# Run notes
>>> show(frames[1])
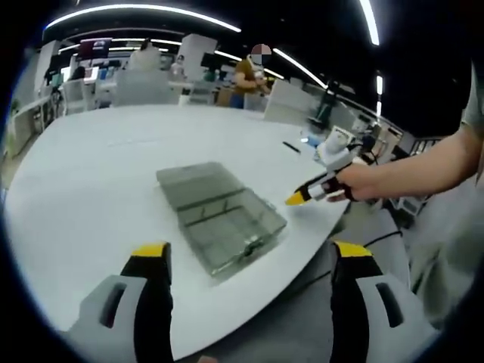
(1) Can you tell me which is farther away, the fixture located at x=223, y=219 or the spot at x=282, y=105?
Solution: It would be the spot at x=282, y=105.
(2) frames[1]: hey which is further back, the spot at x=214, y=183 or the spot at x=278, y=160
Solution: The spot at x=278, y=160 is the more distant one.
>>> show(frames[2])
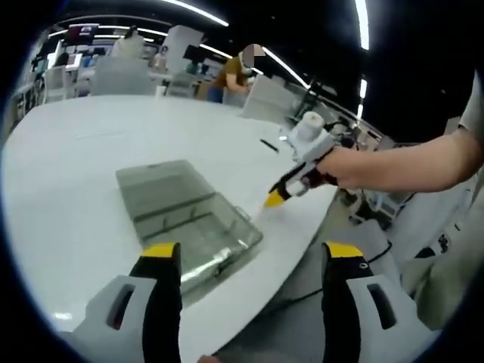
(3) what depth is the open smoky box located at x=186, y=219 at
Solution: Roughly 25.2cm from the viewpoint.
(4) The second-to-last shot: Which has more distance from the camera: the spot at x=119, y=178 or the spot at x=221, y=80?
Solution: The spot at x=221, y=80 is the more distant one.
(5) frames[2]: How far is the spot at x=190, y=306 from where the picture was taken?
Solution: Its depth is about 14.3cm.
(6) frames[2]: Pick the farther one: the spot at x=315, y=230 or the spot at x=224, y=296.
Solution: The more distant is the spot at x=315, y=230.
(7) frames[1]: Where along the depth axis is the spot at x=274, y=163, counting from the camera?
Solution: Around 59.8cm.
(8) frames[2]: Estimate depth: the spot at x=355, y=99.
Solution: About 383.3cm from the camera.
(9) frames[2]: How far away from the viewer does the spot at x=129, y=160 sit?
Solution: I'd say 30.9cm.
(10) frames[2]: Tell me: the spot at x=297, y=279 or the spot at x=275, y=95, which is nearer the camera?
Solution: The spot at x=297, y=279 is closest.
